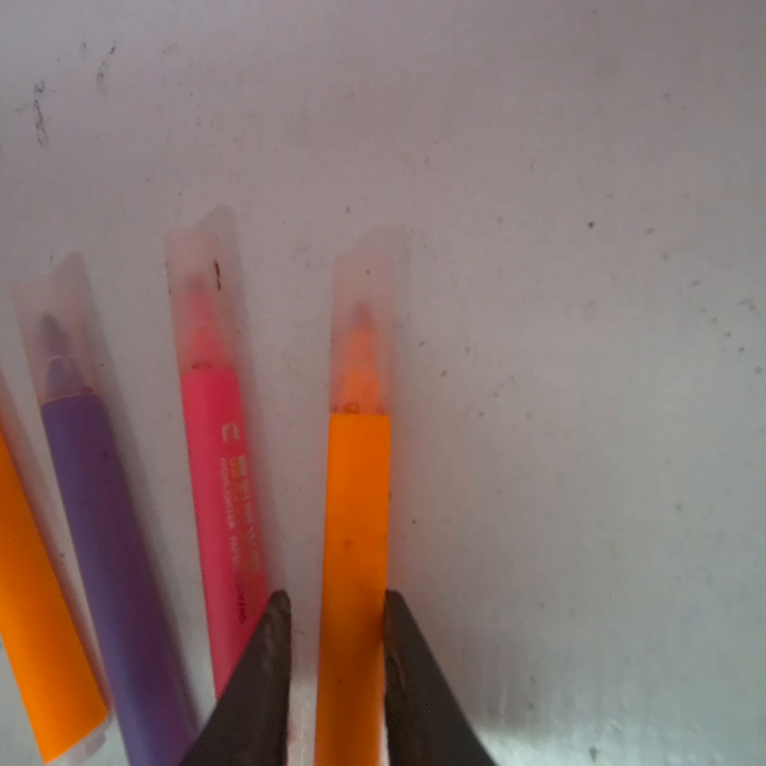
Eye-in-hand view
The vertical direction in the picture that takes the pink pen at pixel (229, 546) to the orange pen at pixel (360, 336) is up.
The way the pale translucent pen cap at pixel (191, 246) must go, vertically in the frame, to land at the pink pen at pixel (229, 546) is down.
In this photo, the way the pink pen at pixel (229, 546) must go, left or right, to reach the orange pen at pixel (360, 336) is right.
Left/right direction to push the pale translucent pen cap at pixel (191, 246) to the orange pen at pixel (360, 336): right.
